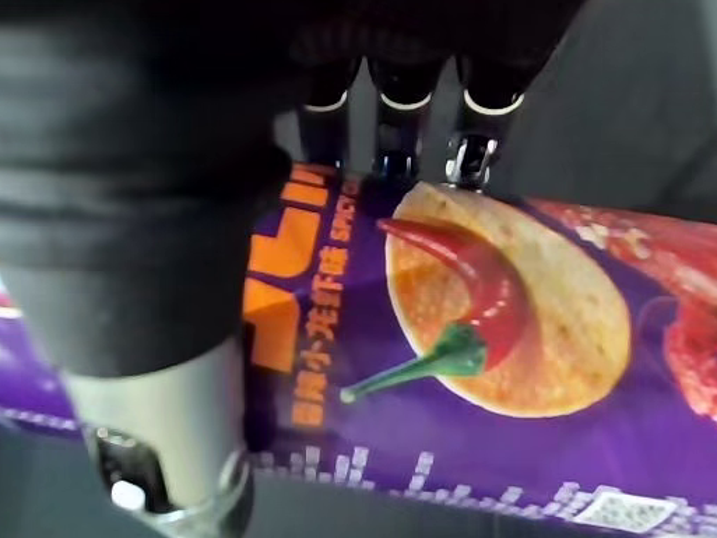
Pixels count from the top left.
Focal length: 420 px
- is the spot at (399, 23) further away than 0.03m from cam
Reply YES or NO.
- YES.
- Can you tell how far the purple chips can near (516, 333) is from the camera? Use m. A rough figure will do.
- Roughly 0.09m.
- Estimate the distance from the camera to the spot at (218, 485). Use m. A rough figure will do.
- Roughly 0.07m.
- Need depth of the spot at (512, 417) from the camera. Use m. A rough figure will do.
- Roughly 0.09m.
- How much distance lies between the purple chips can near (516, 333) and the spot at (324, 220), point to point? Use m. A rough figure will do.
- Roughly 0.05m.
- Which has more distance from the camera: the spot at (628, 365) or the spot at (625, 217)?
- The spot at (625, 217).
